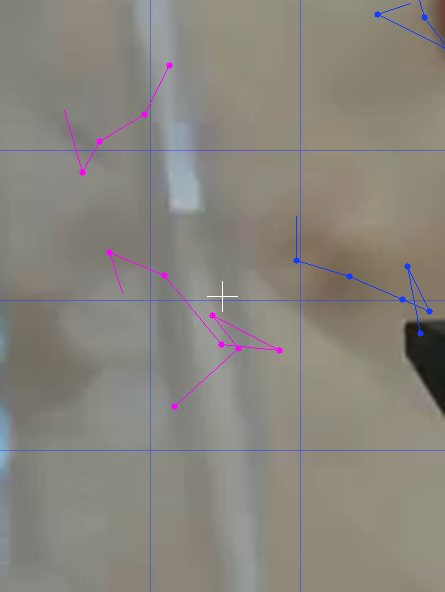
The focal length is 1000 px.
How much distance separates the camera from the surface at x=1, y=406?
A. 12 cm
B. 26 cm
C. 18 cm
B
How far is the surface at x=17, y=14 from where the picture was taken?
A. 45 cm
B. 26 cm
B
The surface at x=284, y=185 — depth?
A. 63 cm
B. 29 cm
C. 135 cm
B
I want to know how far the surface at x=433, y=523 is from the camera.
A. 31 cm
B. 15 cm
A
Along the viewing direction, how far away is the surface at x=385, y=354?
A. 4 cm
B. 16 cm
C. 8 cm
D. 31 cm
D
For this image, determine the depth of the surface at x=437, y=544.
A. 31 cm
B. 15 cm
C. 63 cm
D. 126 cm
A
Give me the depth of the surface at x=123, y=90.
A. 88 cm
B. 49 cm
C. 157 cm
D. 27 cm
D
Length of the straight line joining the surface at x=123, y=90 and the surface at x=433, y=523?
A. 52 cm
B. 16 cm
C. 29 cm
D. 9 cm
B
